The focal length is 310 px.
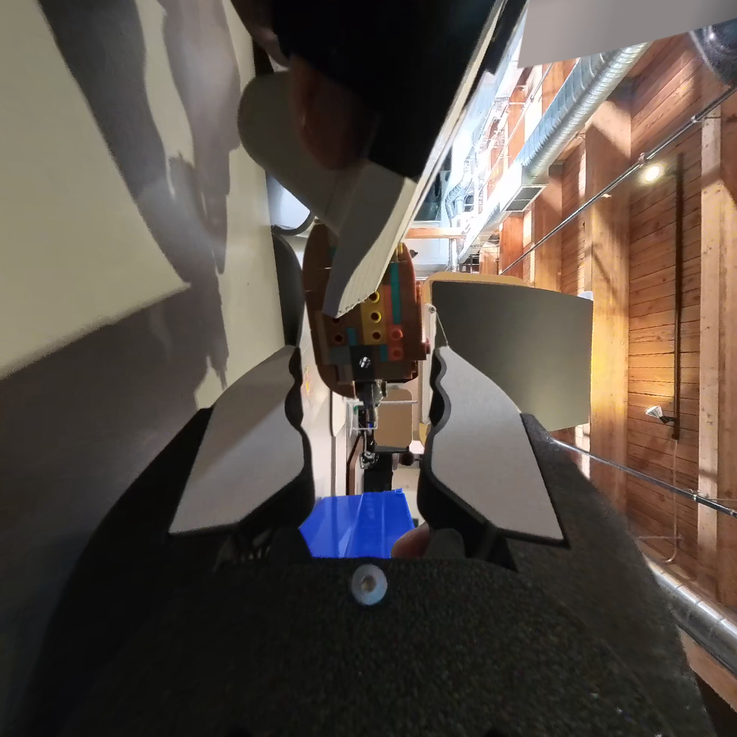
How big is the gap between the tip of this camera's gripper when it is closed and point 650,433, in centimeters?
396.0

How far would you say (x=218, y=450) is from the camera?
77 mm

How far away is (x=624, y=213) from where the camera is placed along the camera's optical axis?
10.669ft

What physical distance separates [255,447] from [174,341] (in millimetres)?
64

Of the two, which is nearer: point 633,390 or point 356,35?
point 356,35

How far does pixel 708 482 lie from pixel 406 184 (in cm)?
314.8

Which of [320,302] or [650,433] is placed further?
[650,433]

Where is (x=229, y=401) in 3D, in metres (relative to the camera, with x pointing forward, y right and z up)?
(0.094, -0.042, -0.010)

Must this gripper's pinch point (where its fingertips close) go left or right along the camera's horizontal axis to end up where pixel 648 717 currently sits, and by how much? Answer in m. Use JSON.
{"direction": "right", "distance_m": 0.035}

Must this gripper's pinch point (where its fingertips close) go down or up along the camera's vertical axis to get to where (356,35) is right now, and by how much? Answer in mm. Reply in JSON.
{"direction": "up", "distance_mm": 68}

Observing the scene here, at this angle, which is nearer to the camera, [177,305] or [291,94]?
[291,94]

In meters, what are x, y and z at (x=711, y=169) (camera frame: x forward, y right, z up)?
(2.066, 2.291, 1.327)

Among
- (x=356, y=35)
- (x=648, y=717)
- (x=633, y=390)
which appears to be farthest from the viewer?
(x=633, y=390)

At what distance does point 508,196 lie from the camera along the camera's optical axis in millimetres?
4189

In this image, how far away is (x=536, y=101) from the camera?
13.908 feet

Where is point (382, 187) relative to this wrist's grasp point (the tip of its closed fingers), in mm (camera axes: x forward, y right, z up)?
(-59, 4, 41)

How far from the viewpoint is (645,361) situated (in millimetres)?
3042

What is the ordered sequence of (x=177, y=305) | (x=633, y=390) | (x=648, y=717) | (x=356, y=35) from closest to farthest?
(x=648, y=717)
(x=356, y=35)
(x=177, y=305)
(x=633, y=390)

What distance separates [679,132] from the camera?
81.61 inches

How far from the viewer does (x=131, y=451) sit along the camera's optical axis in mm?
95

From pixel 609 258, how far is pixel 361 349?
13.818 ft

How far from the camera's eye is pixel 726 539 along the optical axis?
2.015 metres

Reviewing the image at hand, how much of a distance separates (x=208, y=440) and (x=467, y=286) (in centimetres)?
57.4

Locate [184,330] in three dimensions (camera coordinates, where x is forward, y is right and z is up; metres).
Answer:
(0.121, -0.072, 0.015)

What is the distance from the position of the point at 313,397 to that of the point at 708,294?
2.969 m

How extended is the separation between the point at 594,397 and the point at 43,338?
4067 mm

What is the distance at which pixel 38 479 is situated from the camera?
2.75 inches
